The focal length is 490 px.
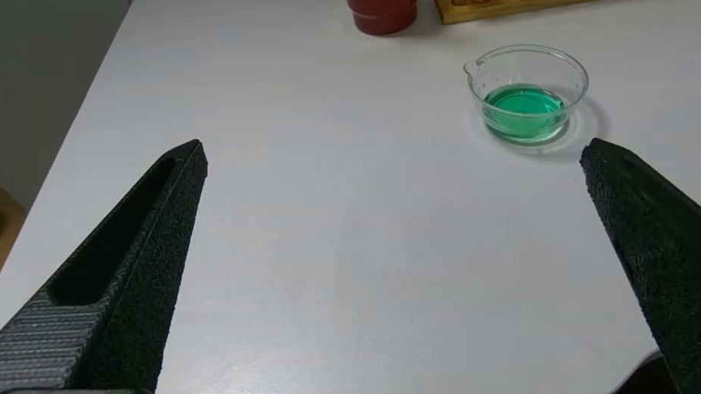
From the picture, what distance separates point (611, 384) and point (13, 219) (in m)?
1.820

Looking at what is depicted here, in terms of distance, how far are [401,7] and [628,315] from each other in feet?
1.124

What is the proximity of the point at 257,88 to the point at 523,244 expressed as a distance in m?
0.288

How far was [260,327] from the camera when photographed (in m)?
0.310

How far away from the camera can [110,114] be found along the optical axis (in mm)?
480

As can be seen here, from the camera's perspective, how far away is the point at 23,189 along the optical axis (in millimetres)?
983

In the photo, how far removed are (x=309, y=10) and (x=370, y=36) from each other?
97 mm

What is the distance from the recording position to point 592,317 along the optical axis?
0.279 meters

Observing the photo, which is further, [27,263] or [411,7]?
[411,7]

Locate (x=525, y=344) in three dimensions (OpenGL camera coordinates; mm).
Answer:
(99, -83, -276)

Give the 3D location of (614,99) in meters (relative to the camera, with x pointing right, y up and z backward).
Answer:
(0.214, 0.079, -0.385)

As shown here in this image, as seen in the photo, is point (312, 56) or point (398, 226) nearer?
point (398, 226)

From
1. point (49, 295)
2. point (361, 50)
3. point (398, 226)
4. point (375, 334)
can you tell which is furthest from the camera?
point (361, 50)

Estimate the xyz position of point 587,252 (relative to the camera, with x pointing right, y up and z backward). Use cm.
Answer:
(15.0, -3.5, -30.5)

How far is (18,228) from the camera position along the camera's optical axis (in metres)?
1.558

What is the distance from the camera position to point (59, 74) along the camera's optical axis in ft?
2.557

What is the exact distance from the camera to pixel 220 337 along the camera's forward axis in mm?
310

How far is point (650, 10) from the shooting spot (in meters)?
0.449

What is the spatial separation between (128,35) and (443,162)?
0.428m

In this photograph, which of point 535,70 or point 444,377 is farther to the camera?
point 535,70

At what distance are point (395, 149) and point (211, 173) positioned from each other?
15.4 centimetres

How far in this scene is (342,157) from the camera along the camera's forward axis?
0.392m

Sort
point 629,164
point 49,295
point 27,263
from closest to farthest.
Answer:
point 49,295
point 629,164
point 27,263
